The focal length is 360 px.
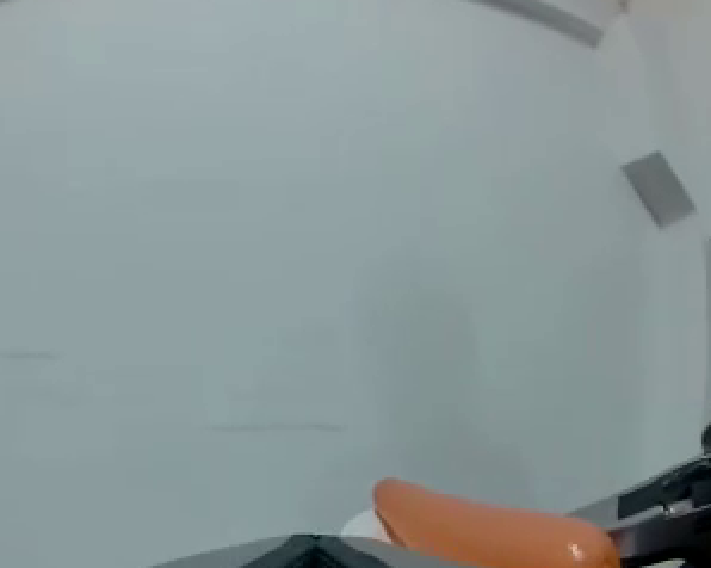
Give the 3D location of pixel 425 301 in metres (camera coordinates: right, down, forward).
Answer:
(0.150, 0.036, 0.773)

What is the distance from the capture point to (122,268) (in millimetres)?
654

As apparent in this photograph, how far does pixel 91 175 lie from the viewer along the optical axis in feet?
2.198

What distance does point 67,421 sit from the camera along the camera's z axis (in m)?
0.575

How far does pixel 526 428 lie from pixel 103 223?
1055mm

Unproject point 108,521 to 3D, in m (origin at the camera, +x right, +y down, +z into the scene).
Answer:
(-0.529, 0.495, 0.554)

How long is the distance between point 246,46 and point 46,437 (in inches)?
39.40

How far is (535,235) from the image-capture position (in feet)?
2.830

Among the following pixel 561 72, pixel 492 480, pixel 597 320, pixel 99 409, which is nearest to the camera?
pixel 99 409

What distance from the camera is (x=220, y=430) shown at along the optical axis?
64.2cm

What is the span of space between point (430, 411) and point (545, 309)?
14.98 inches

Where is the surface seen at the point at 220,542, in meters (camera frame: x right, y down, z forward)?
(-0.278, 0.540, 0.597)

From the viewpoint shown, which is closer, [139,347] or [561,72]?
[139,347]

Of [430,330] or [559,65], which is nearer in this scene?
[430,330]

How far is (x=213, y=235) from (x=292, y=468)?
508 millimetres

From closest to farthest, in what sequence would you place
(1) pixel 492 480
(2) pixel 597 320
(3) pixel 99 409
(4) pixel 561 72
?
1. (3) pixel 99 409
2. (1) pixel 492 480
3. (2) pixel 597 320
4. (4) pixel 561 72

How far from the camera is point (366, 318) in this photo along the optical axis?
2.427 ft

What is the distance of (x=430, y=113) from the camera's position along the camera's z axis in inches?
33.53

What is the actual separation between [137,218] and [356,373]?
560mm

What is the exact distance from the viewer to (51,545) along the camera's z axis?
1.666 feet

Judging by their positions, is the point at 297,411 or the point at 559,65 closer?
the point at 297,411

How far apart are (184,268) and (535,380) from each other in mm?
824

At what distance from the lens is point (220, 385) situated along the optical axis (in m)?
0.657
